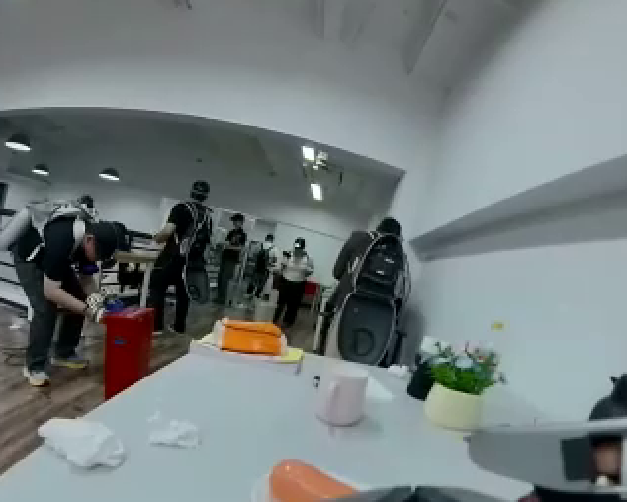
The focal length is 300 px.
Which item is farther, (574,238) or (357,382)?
(574,238)

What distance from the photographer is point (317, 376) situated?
0.667 m

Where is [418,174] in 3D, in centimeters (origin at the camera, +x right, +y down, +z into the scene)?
(91.2, -72.8, 267.6)

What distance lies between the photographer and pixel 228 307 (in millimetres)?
4656

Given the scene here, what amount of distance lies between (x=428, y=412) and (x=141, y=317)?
1.789m

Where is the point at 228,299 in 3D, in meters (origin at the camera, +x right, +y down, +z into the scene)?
(-1.305, 0.693, 4.651)

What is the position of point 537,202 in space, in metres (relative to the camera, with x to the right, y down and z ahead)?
(0.813, -0.235, 0.951)

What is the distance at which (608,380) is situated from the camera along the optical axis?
17.56 inches

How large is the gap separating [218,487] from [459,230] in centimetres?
176.5

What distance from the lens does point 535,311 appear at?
84.1cm

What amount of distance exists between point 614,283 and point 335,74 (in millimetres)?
2879

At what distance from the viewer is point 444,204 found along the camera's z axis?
1845 millimetres

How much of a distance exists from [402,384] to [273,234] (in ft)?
13.404

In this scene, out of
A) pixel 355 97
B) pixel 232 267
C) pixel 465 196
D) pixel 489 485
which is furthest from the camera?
pixel 232 267

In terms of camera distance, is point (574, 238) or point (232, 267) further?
point (232, 267)

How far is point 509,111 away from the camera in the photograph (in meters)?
1.267

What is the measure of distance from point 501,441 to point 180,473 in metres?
0.328

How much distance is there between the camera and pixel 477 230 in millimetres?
1554

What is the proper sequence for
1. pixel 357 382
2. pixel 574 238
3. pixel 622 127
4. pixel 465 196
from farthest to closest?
1. pixel 465 196
2. pixel 574 238
3. pixel 622 127
4. pixel 357 382

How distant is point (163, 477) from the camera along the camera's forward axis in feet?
0.845

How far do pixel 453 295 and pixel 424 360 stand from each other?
116.3cm

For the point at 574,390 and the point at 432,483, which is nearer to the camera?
the point at 432,483

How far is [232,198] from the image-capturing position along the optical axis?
4.762m
